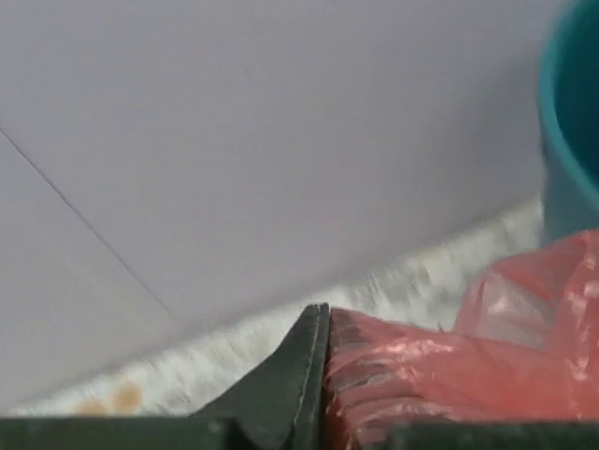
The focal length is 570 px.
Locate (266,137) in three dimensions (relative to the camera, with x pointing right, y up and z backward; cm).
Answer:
(-2.2, 6.1, -40.0)

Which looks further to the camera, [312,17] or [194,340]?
[194,340]

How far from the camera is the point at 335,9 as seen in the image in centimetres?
34.0

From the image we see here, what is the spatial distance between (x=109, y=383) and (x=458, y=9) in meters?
0.45

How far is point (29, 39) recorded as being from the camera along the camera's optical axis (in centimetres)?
30.6

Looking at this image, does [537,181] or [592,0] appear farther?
[537,181]

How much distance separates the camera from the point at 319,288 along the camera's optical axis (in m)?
0.55

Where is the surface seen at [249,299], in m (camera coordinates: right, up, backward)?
(-0.048, -0.072, -0.544)

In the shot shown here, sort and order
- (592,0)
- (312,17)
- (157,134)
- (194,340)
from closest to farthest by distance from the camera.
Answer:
(592,0) < (312,17) < (157,134) < (194,340)

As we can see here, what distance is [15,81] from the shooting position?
12.65 inches

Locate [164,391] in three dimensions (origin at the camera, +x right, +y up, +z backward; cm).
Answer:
(-12.7, -15.7, -53.3)

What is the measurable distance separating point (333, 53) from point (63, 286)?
0.915 ft

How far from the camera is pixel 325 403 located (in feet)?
0.27

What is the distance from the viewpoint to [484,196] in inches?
20.62

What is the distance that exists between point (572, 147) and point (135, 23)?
26.1 centimetres

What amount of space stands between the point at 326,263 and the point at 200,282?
119mm

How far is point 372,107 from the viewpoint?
405mm

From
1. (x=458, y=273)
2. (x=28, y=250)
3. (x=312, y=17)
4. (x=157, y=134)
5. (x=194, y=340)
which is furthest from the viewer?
(x=194, y=340)

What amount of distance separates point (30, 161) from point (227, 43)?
0.475 ft

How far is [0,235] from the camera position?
1.312 ft

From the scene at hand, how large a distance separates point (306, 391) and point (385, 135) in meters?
0.36

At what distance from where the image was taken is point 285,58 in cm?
35.6

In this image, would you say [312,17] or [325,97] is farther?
[325,97]
